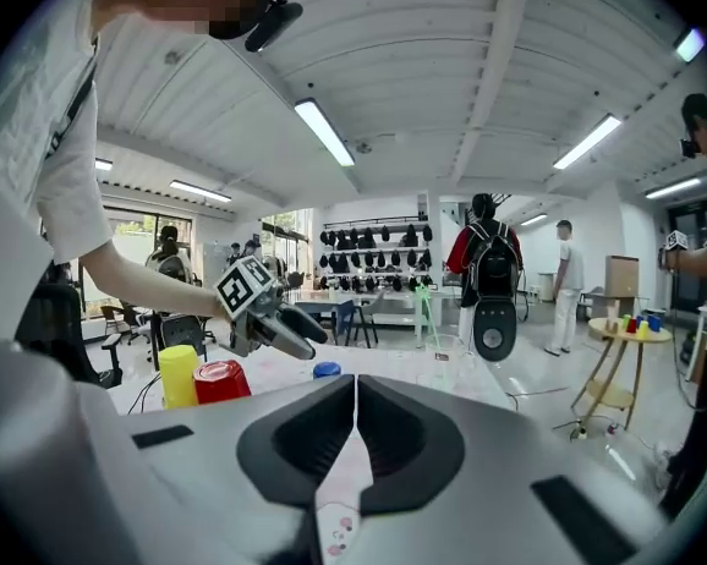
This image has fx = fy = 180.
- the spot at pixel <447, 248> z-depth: 4.92 m.
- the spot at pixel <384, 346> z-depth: 2.46 m.
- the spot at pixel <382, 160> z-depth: 2.72 m.
